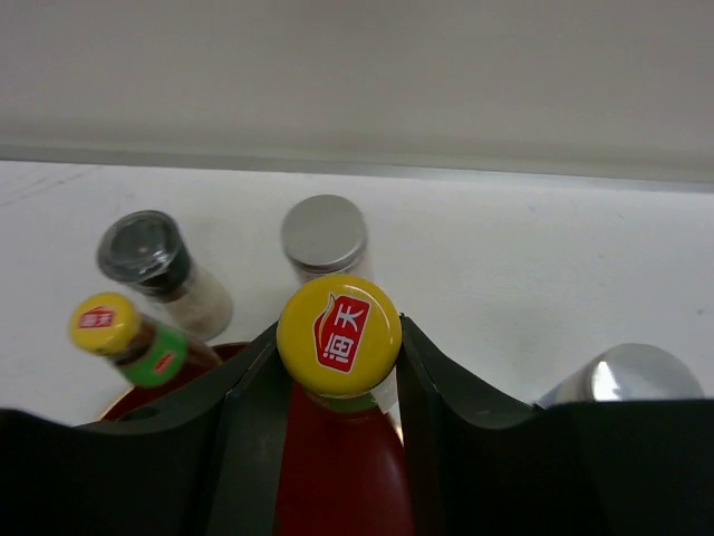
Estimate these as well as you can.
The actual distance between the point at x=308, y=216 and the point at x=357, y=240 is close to 4.0 cm.
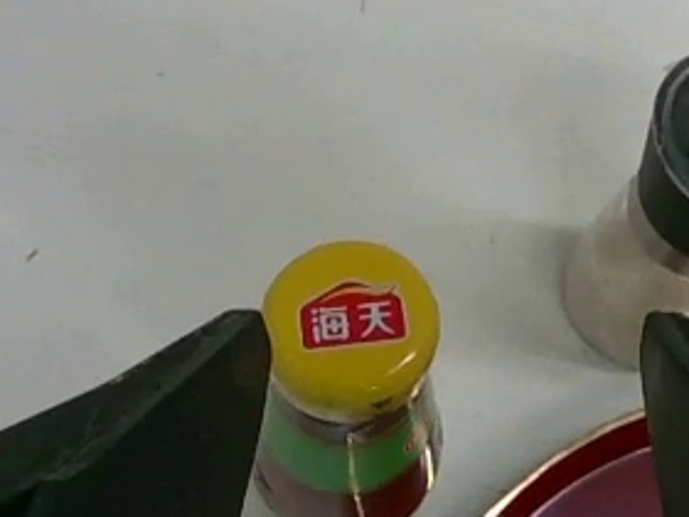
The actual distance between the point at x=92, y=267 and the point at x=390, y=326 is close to 23.6 cm.
